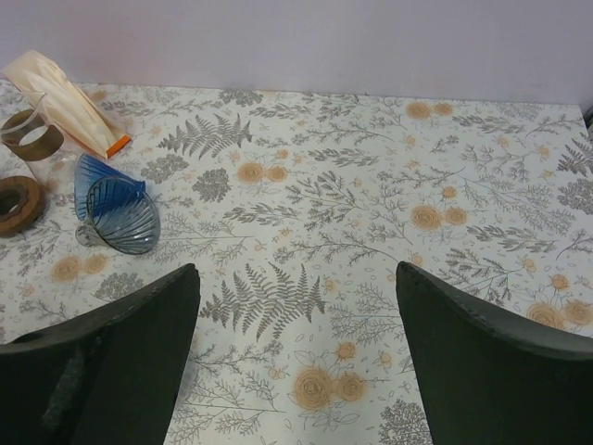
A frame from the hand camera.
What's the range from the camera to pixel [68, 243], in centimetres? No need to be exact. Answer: 51cm
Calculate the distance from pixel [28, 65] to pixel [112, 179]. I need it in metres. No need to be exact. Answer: 0.23m
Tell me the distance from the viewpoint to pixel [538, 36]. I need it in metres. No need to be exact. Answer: 0.49m
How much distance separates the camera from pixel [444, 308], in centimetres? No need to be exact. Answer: 10cm
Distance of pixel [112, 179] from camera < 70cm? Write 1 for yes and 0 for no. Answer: 1
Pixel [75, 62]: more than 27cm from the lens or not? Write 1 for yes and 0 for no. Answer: 1
